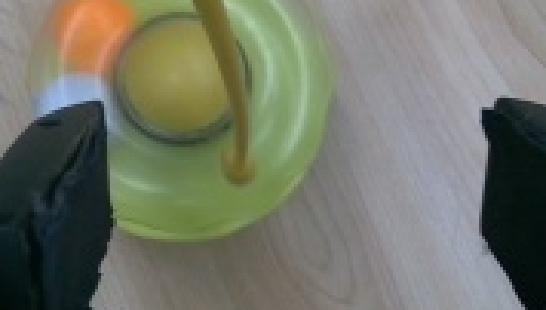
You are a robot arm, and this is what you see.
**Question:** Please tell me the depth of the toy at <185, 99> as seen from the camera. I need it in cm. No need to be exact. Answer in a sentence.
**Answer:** Seen from the camera, the toy at <185, 99> lies at a depth of 21 cm.

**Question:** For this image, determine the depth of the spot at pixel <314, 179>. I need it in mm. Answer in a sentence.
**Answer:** The spot at pixel <314, 179> is at a depth of 247 mm.

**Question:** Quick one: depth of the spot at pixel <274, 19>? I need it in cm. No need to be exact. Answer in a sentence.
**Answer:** The spot at pixel <274, 19> appears at a camera distance of 22 cm.

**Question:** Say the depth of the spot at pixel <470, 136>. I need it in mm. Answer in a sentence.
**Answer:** In camera coordinates, the spot at pixel <470, 136> has a depth of 260 mm.

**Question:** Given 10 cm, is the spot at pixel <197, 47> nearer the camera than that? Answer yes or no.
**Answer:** No.

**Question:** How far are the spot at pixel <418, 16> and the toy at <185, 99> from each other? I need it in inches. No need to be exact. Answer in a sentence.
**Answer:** A straight line from the spot at pixel <418, 16> to the toy at <185, 99> would be 4 in long.

